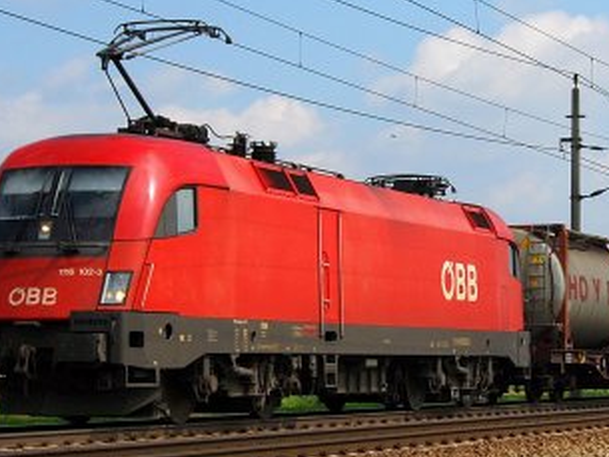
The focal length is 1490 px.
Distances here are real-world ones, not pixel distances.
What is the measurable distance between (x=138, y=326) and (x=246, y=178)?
3.46m

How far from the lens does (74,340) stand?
1899cm

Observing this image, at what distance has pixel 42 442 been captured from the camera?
717 inches

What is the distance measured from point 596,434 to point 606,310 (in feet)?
44.3

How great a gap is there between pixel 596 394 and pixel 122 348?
2933cm

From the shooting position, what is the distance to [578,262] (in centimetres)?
3440

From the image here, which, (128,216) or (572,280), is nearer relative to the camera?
(128,216)

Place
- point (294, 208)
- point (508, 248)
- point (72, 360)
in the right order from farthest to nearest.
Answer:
point (508, 248) → point (294, 208) → point (72, 360)

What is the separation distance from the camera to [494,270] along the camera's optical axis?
29.5m

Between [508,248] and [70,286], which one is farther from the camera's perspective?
[508,248]

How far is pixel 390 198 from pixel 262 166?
14.2 feet

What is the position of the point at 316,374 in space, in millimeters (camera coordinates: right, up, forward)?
(191, -2293, 23550)

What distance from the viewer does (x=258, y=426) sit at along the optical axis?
21855mm

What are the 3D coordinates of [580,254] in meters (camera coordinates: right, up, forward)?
(6.49, -0.61, 34.80)

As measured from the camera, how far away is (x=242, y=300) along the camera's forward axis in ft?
69.4

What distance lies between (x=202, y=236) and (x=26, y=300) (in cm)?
244

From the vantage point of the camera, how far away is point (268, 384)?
22.7 meters

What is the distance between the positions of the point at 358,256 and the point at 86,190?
19.4 ft

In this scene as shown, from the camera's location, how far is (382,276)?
82.4 ft

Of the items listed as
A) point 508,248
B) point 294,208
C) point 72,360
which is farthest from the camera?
point 508,248

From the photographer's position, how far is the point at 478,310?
93.8 ft

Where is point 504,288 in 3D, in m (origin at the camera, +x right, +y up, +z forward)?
(4.01, -1.21, 29.81)
